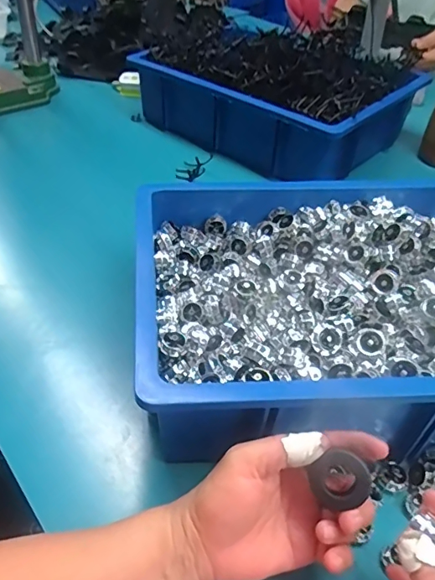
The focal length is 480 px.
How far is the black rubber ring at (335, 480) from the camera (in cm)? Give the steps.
Edges: (308, 480), (371, 480)
Real size: about 4.0 cm
Size in the image = 371 - 308 = 63 px
Depth = focal length * real size / size in the image = 480 * 4.0 / 63 = 30.5 cm
